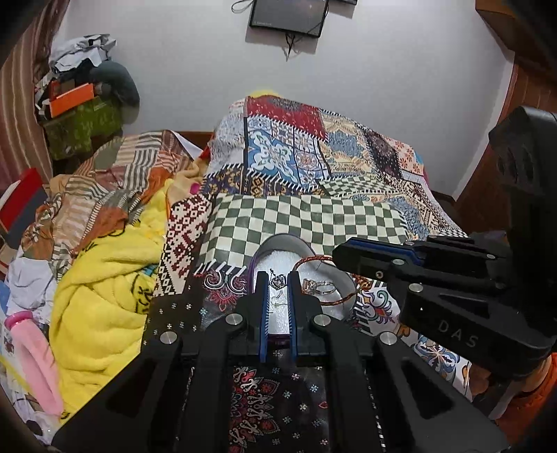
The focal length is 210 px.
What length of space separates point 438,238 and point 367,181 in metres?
0.35

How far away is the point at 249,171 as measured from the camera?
0.38m

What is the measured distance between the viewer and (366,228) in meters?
0.25

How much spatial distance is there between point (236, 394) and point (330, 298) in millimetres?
115

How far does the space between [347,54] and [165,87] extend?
113.7cm

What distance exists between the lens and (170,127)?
1210 mm

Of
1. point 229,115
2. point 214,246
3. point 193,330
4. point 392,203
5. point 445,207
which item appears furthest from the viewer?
point 445,207

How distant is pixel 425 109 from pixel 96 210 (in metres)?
1.94

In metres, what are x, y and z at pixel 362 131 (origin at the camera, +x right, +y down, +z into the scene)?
(0.279, -0.311, 0.629)

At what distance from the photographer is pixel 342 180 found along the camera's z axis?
0.47 m

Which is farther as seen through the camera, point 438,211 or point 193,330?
point 438,211

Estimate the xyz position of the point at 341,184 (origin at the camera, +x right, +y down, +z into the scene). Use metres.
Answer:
(0.132, -0.084, 0.438)

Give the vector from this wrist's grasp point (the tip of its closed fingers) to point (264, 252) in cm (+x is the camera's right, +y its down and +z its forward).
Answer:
(-1.3, -0.9, 6.3)

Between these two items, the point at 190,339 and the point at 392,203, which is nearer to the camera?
the point at 190,339

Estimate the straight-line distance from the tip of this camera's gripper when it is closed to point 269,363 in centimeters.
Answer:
8.1

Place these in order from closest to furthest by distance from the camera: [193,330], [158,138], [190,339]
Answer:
[190,339] < [193,330] < [158,138]

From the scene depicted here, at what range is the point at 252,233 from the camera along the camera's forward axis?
22.3 cm

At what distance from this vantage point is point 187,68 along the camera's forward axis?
0.94 m

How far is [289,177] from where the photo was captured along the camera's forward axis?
16.98 inches

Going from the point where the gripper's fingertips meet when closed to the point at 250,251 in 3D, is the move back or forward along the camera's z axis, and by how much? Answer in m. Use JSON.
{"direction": "forward", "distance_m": 0.082}

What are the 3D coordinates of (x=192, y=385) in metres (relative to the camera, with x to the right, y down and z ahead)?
(-0.024, 0.046, 0.044)

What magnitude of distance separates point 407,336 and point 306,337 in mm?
184

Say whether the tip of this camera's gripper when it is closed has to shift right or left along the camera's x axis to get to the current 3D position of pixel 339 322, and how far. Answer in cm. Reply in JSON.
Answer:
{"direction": "right", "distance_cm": 2.4}

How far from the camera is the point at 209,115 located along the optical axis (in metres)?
1.20

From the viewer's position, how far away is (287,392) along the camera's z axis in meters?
0.13

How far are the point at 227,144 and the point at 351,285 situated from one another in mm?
388

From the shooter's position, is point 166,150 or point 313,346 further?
point 166,150
